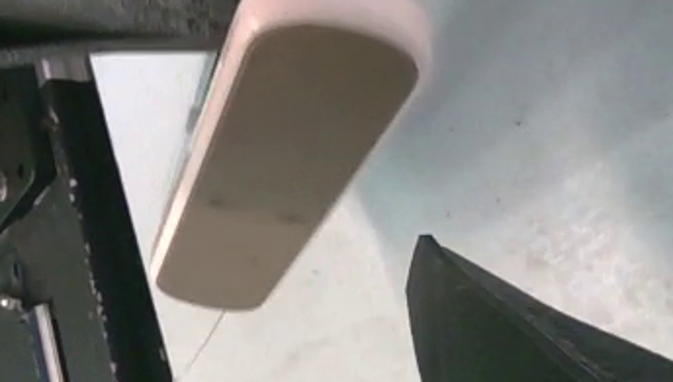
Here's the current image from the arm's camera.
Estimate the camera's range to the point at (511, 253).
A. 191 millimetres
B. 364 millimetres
A. 191 millimetres

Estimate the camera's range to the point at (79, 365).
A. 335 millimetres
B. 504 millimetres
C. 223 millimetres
A. 335 millimetres

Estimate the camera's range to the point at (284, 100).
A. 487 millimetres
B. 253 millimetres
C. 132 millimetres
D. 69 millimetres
C. 132 millimetres

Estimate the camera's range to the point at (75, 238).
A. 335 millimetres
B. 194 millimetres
A. 335 millimetres

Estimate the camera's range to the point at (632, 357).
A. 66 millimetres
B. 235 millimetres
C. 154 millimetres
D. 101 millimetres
D. 101 millimetres

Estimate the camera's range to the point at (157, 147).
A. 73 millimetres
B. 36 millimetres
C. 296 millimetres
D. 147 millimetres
C. 296 millimetres

